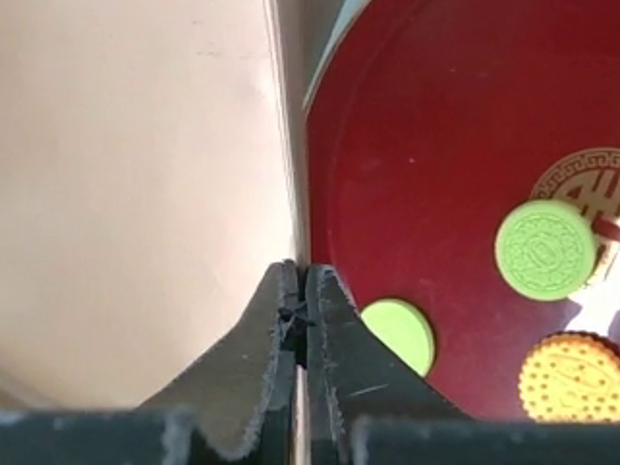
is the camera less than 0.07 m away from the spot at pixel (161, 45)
No

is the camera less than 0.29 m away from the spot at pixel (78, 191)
Yes

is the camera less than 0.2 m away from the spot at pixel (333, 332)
Yes

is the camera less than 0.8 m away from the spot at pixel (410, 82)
Yes

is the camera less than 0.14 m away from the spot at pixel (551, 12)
No

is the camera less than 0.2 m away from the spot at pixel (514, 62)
No

